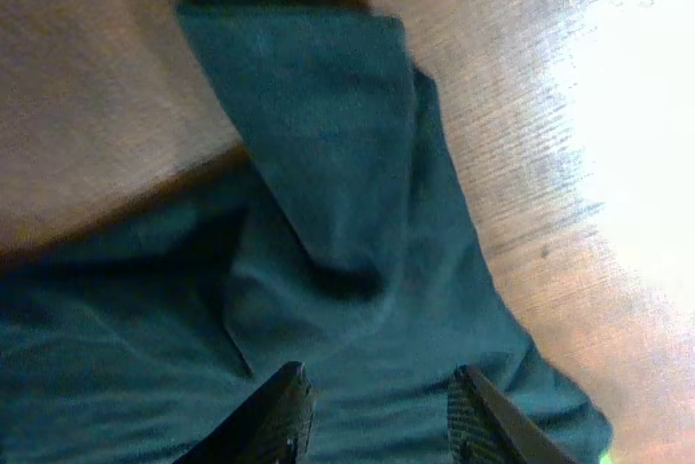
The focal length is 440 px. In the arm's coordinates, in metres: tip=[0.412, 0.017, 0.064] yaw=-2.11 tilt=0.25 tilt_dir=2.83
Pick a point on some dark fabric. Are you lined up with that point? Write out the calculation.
Dark fabric: pixel (308, 262)
Spot straight below the gripper: (370, 219)
Gap right in the picture ≈ -0.022 m
Gap up in the picture ≈ -0.019 m
Picture right, in the arm's axes = (cos(yaw), sin(yaw)) = (cos(-2.11), sin(-2.11)) = (-0.513, -0.858)
Picture up, in the arm's axes = (-sin(yaw), cos(yaw)) = (0.858, -0.513)
Move = gap right · picture right + gap up · picture up = -0.022 · (-0.513, -0.858) + (-0.019) · (0.858, -0.513) = (-0.005, 0.029) m
New position = tip + move = (0.412, 0.017) + (-0.005, 0.029) = (0.407, 0.046) m
Length of the move = √((-0.005)² + 0.029²) = 0.029 m
Lined up (within 0.02 m)? 0.029 ≥ 0.02, so no
